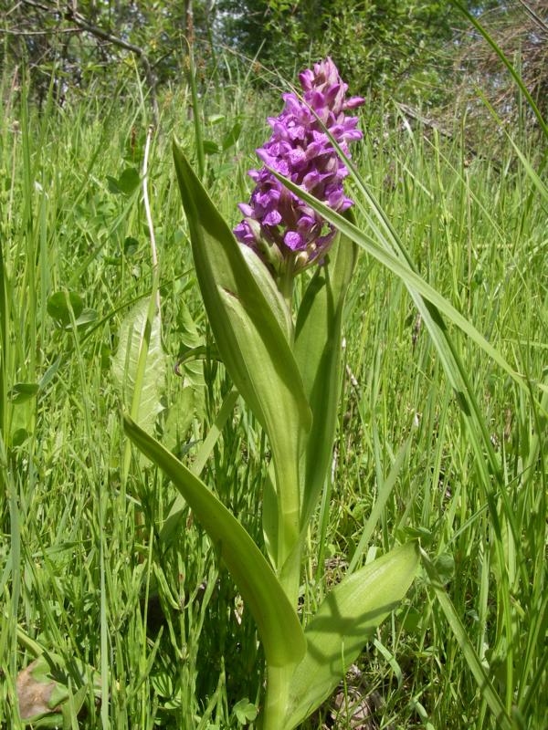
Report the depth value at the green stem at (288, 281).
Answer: 39.2 cm
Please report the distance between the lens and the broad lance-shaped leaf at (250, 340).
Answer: 34.5 cm
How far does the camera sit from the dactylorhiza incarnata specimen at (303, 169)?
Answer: 39.0 cm
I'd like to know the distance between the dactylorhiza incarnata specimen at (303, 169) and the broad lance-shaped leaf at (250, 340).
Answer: 8.1 cm
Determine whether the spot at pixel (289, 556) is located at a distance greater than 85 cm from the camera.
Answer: no
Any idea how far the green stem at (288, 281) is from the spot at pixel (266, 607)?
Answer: 12.1 cm
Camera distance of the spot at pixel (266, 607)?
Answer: 34.7 cm
